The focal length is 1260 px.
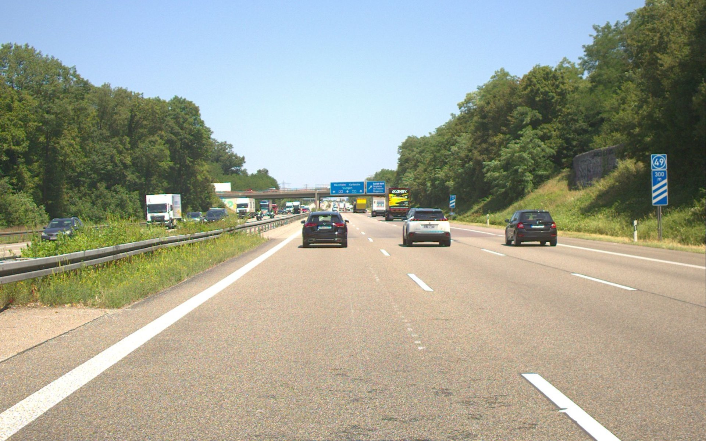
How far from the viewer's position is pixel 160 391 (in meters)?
10.5

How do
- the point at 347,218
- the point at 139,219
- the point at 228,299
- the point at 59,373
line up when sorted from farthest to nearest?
the point at 347,218 > the point at 139,219 > the point at 228,299 > the point at 59,373

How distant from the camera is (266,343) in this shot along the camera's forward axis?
14.0 m

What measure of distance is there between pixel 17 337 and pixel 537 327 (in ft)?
21.1

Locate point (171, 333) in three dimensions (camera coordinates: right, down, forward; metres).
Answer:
(-2.16, 1.41, 15.17)

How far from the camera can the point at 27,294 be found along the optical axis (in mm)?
19541

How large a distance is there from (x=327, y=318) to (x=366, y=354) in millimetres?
4422

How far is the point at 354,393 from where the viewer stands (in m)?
10.3

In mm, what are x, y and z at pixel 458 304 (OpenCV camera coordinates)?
(1701, 1386, 19933)

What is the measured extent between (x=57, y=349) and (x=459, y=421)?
599 cm

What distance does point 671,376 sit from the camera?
11.4m

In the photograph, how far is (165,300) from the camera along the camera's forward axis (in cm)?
2058

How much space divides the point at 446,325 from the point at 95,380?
6.29 metres

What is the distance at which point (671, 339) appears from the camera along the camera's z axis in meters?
14.6

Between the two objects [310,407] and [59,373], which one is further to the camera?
[59,373]

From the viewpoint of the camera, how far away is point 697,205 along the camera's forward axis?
61.3 m

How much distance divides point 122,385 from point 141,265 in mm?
15181

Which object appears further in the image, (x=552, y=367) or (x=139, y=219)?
(x=139, y=219)

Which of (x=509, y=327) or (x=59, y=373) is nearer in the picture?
(x=59, y=373)

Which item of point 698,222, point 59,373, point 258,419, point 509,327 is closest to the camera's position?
point 258,419

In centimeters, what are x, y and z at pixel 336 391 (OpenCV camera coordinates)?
(-12, 145, 1044)

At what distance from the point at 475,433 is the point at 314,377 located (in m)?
2.89

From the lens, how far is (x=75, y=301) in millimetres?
19175
